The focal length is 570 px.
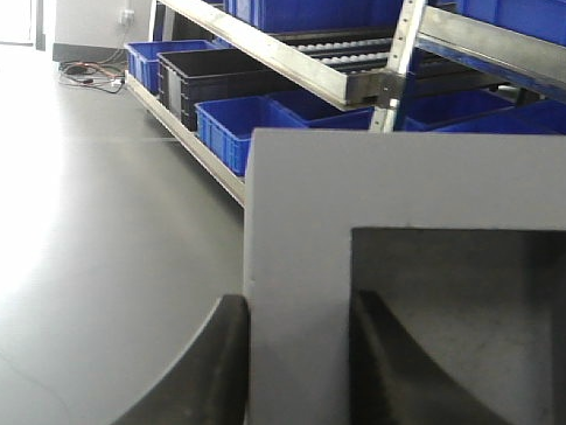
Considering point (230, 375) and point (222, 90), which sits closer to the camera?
point (230, 375)

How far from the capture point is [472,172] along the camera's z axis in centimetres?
10.8

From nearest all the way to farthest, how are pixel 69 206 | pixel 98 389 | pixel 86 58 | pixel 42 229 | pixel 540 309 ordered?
pixel 540 309, pixel 98 389, pixel 42 229, pixel 69 206, pixel 86 58

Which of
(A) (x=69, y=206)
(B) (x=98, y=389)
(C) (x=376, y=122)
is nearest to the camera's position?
(B) (x=98, y=389)

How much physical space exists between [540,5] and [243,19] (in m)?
1.104

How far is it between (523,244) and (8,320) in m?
1.673

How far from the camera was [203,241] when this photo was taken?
209.7cm

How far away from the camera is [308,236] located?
105 millimetres

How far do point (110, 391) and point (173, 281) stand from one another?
1.596ft

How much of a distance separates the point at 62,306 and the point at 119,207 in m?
0.616

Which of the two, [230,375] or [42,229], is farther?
[42,229]

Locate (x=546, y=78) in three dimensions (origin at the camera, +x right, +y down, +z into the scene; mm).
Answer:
(553, -280, 1189)

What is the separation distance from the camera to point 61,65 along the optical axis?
363.7cm

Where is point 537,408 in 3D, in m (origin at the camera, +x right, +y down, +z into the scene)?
(0.052, 0.040, 0.120)

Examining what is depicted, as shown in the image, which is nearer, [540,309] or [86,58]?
[540,309]

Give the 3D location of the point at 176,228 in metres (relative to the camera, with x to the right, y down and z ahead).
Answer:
(-0.393, 0.058, 2.148)

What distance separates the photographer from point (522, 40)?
122.3 centimetres

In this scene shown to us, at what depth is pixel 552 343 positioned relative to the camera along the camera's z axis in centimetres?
12.0

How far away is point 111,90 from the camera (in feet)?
11.193

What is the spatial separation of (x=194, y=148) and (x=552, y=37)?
5.086ft

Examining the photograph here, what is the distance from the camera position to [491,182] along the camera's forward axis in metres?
0.108

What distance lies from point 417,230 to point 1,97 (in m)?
3.292

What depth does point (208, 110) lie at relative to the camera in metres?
2.375
